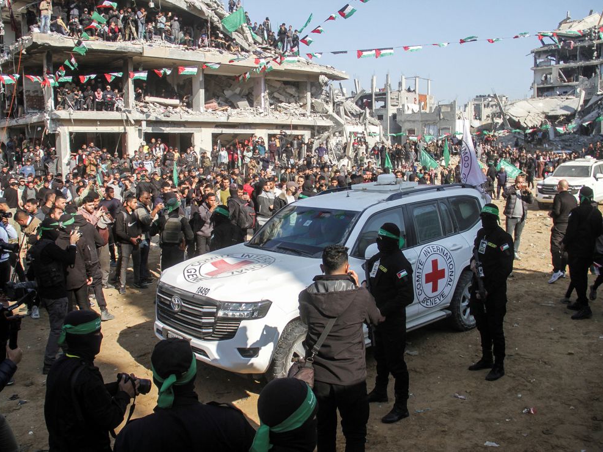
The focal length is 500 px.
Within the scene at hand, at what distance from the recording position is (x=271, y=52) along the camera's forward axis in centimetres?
3211

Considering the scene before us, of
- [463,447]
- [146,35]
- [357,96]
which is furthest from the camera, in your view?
[357,96]

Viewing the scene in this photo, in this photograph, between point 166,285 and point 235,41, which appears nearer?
point 166,285

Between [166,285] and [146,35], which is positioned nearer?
[166,285]

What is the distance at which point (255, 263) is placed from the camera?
17.8ft

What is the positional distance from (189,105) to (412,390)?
26346mm

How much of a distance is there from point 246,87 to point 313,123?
192 inches

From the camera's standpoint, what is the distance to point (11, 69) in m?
26.2

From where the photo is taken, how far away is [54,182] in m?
15.1

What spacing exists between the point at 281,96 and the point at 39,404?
3028cm

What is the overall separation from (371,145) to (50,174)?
24717mm

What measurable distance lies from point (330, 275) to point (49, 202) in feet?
25.4

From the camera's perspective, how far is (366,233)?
5699mm

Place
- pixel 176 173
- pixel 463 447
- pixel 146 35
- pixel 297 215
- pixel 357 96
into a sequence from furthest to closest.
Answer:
pixel 357 96, pixel 146 35, pixel 176 173, pixel 297 215, pixel 463 447

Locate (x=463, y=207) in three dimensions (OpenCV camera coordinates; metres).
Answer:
(2.25, -0.26, 6.94)

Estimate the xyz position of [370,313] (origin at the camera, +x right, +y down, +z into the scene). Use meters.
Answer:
(0.49, 0.63, 3.56)

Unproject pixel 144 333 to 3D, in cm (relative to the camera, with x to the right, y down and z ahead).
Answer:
(-219, 150, 691)

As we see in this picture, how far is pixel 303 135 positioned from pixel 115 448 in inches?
1243

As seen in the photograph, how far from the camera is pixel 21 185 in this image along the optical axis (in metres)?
15.5

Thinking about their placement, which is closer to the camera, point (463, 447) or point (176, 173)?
point (463, 447)

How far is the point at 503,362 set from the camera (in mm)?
5732

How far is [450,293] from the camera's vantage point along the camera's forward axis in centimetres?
638

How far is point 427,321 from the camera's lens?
240 inches
